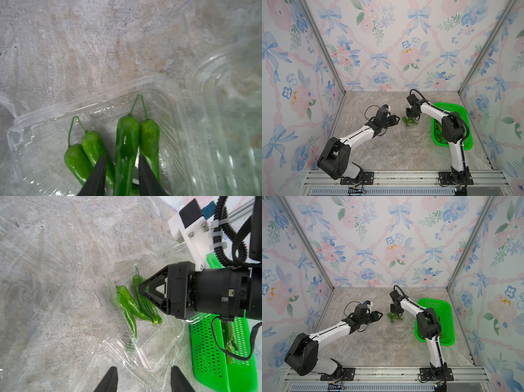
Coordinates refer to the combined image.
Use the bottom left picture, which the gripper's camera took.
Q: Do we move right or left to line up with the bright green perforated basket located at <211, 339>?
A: right
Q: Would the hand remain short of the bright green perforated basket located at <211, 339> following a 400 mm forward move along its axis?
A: no
